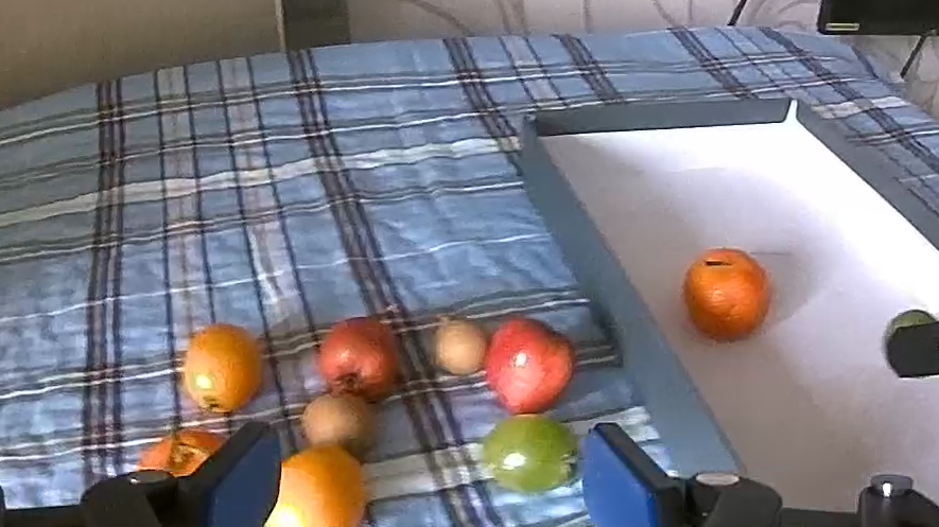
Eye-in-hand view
Input: If the camera photo were rotated 360 degrees, which side of the red fruit near (532, 362) would the large orange near (727, 285) appear on: left or right?
Output: right
Input: After swapping the positions of the small orange near (319, 501) and the red fruit near (532, 362) in an editor, which side of the red fruit near (532, 362) is the small orange near (319, 501) on, right or left?
Output: right
Input: A scan reads the image's pixels row by row starting from the bottom. Which does it reach first, the red fruit near (532, 362) or the small orange near (319, 501)?
Output: the small orange
Input: Rejecting the object shown lower in the frame, which of the small orange near (319, 501) or the red fruit near (532, 362) would be chosen?
Output: the red fruit
Input: Suppose two copies of the blue plaid cloth near (278, 195) slid sideways at the same speed in opposite directions. Which way, right or left, is the one that exits the photo last going?
Output: right
